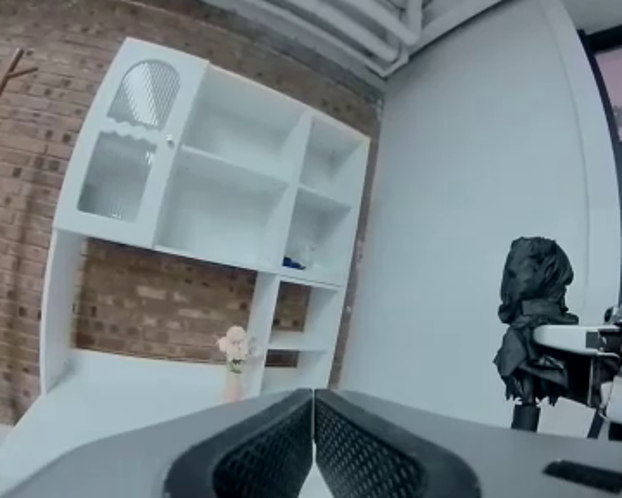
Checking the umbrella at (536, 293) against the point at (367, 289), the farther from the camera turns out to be the point at (367, 289).
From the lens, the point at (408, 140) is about one hundred thirty-one centimetres away.
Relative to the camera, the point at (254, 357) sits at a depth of eighty-five centimetres.
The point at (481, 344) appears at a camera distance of seventy-eight centimetres.
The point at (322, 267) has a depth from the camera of one hundred centimetres.
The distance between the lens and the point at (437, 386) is eighty-eight centimetres.
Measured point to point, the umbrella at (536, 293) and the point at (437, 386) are eighty centimetres apart.
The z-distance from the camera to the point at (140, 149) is sixty-seven centimetres.
